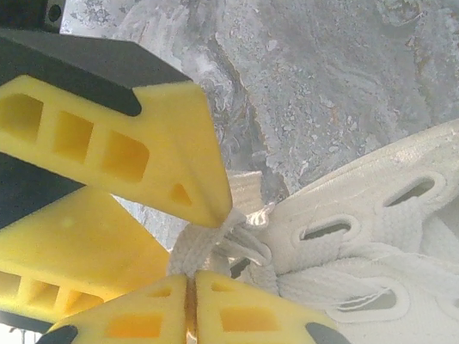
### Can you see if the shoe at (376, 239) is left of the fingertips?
no

